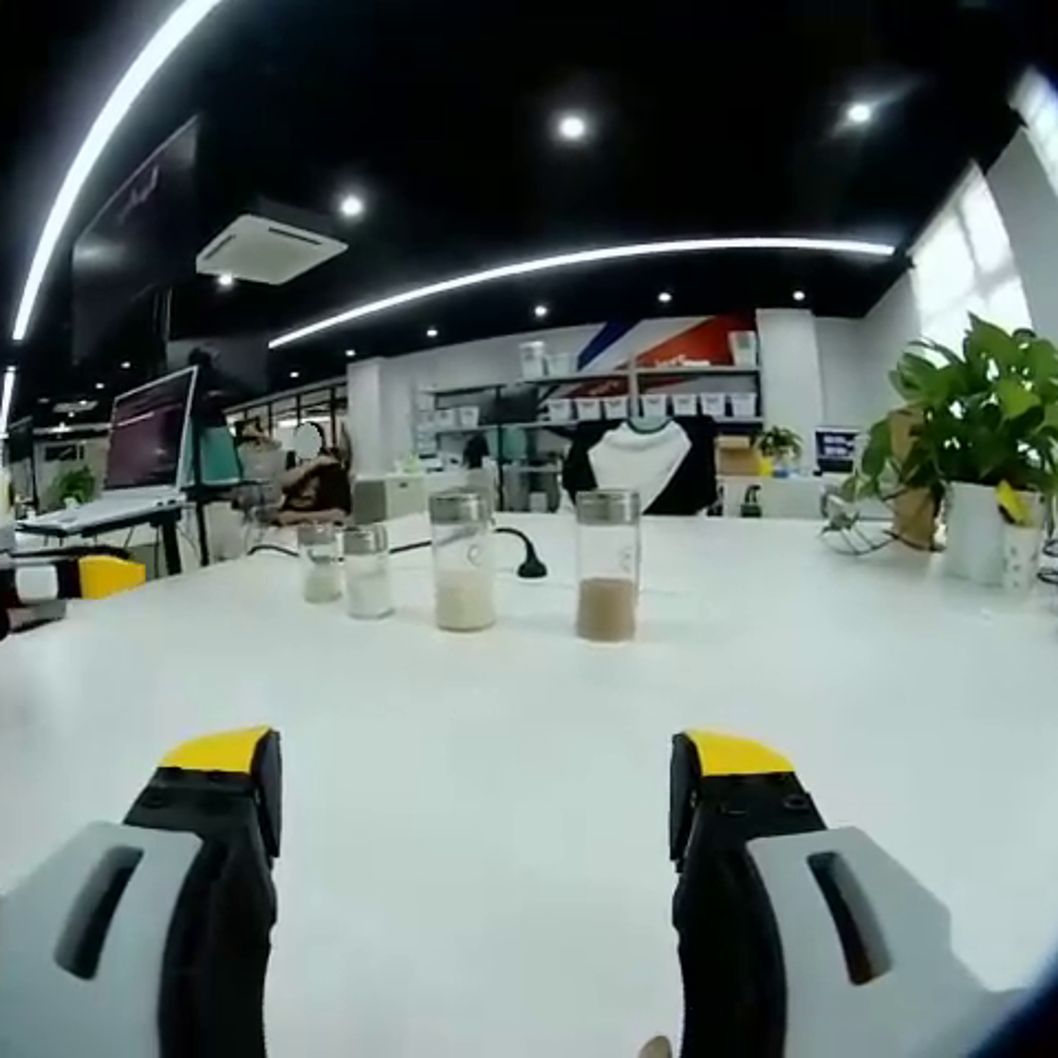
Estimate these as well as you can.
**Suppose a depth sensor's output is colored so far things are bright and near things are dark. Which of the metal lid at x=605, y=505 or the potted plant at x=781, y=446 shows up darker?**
The metal lid.

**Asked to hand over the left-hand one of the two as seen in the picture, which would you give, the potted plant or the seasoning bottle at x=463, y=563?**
The seasoning bottle.

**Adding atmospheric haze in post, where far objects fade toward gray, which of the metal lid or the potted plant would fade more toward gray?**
The potted plant.

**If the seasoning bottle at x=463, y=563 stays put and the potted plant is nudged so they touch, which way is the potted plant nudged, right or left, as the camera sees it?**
Left.

